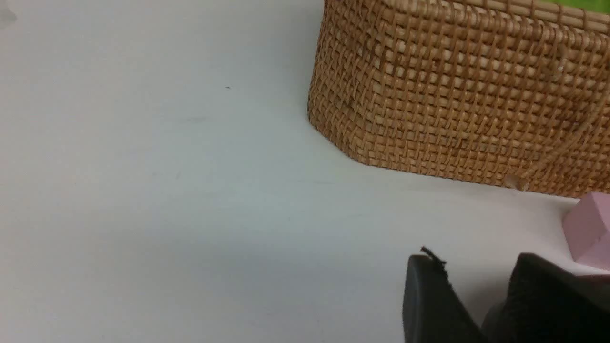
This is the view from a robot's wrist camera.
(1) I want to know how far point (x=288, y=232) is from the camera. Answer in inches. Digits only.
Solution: 9.7
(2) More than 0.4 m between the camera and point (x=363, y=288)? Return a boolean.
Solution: False
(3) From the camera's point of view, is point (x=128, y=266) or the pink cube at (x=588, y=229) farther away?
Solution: pink cube at (x=588, y=229)
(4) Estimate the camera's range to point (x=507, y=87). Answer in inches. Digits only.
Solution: 9.9
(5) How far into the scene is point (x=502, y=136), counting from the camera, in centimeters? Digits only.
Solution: 27.4
